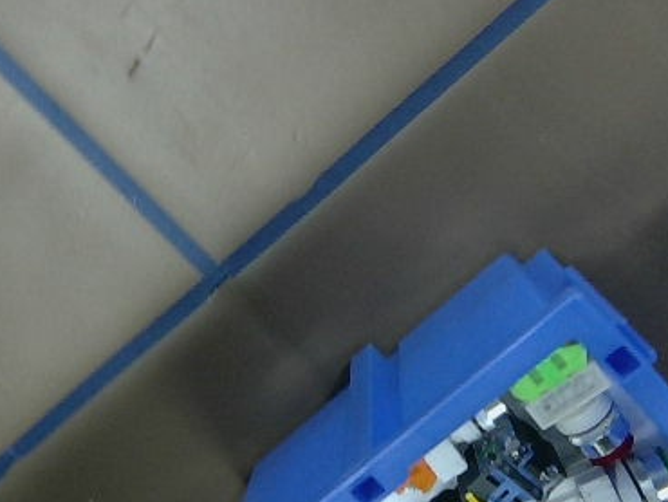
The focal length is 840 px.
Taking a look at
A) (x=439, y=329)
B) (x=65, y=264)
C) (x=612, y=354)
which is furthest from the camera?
(x=65, y=264)

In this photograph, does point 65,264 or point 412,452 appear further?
point 65,264

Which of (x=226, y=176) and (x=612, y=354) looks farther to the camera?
(x=226, y=176)

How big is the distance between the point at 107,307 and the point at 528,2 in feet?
0.835

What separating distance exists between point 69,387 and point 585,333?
11.08 inches

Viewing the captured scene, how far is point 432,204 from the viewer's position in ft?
1.342

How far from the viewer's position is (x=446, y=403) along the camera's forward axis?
0.929 feet

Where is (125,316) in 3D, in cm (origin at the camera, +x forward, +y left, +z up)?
(43.0, 10.7, -3.4)

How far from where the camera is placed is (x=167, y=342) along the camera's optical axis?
17.01 inches

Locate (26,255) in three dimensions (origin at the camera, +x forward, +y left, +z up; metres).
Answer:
(0.426, 0.156, -0.002)

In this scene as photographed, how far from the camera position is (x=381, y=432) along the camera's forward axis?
1.040 ft

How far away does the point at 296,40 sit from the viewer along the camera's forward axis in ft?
1.299

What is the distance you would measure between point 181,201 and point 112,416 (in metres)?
0.123

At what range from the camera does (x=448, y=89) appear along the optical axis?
0.396m

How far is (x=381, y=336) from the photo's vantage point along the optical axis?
425 millimetres

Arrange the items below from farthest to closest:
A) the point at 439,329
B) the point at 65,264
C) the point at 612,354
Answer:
the point at 65,264 > the point at 439,329 > the point at 612,354

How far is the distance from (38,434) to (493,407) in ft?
0.800

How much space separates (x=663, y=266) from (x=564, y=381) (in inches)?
3.68

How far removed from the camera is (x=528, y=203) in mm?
406

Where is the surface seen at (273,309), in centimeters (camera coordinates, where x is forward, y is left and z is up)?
(42.5, 3.1, -3.0)

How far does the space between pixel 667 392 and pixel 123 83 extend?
27.9cm

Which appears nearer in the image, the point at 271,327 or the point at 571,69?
the point at 571,69

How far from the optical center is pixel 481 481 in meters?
0.367
